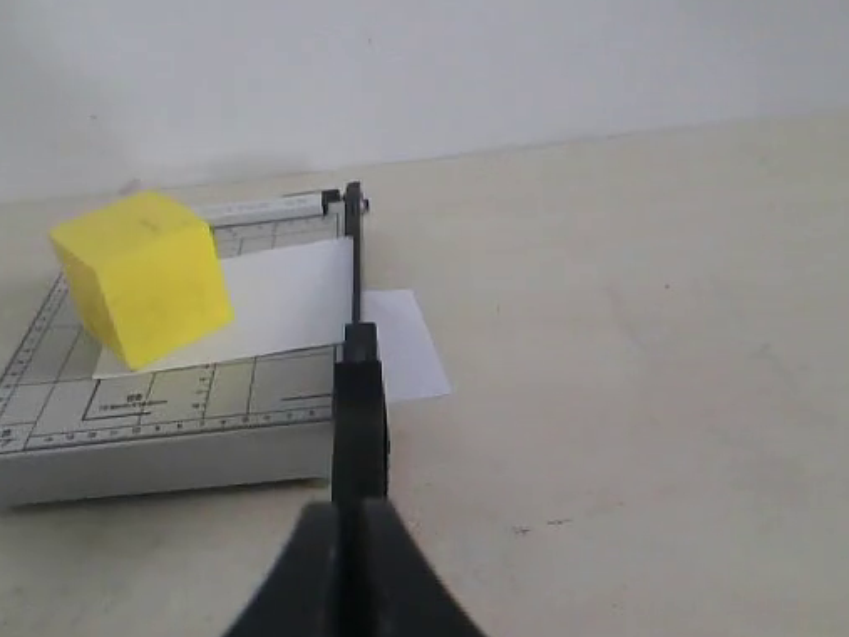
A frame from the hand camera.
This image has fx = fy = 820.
The physical width of the yellow cube comes out to 8 cm.
The yellow cube has a depth from the camera of 39 cm.
The paper at (290,294) has a depth from the camera of 45 cm.
